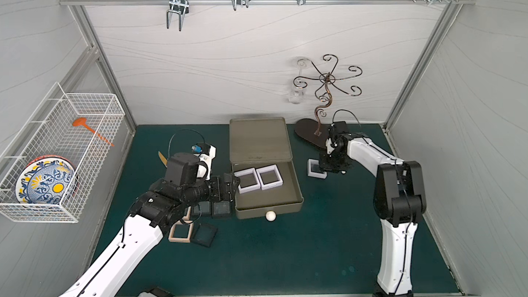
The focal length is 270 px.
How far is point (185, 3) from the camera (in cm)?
81.0
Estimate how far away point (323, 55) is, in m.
1.01
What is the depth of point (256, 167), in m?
0.88
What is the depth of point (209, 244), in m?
0.88
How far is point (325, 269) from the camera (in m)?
0.84
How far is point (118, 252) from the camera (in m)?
0.46
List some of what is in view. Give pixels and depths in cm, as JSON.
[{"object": "clear wine glass", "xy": [300, 64], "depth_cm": 97.4}, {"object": "blue yellow patterned plate", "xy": [44, 179], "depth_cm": 63.3}, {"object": "orange plastic spoon", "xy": [80, 121], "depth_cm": 79.9}, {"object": "brown metal jewelry stand", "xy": [316, 132], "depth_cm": 118.7}, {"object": "white wire basket", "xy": [50, 169], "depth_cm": 63.3}]
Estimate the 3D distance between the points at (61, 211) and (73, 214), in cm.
3.2
